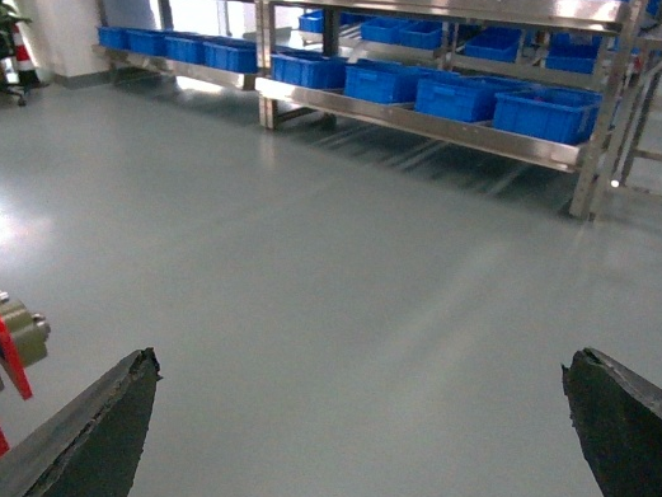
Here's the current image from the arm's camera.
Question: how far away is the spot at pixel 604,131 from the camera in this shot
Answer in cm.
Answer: approximately 212.0 centimeters

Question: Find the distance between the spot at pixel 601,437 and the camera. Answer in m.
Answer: approximately 0.090 meters

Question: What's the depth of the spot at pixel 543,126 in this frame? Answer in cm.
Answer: approximately 216.6 centimeters

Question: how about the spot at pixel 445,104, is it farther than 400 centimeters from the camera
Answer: nope

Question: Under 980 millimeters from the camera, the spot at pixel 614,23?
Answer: nope

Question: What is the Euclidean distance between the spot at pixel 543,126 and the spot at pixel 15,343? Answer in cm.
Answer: approximately 216.4 centimeters

